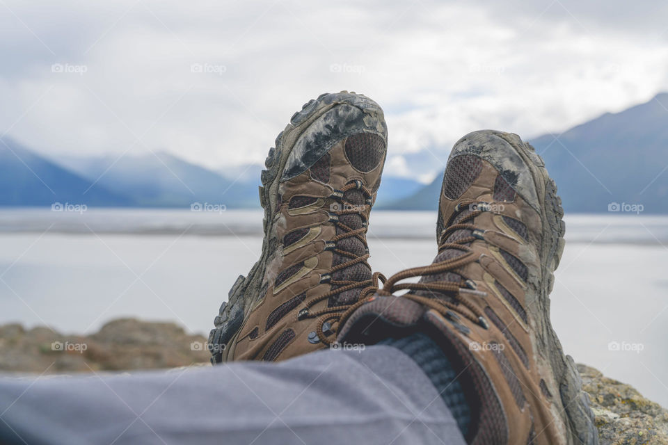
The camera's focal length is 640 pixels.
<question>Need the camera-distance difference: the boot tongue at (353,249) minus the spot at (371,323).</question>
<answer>19.7 cm</answer>
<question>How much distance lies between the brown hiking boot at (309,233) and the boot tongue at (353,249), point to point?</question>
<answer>4.3 cm</answer>
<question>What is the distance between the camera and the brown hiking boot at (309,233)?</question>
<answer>58.2 cm</answer>
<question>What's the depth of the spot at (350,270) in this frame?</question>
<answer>56.7 cm</answer>
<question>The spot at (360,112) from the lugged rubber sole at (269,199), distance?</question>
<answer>11.8 cm</answer>
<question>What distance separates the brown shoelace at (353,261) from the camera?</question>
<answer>56.9 cm</answer>
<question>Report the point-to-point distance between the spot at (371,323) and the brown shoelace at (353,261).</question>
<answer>18.3 cm</answer>
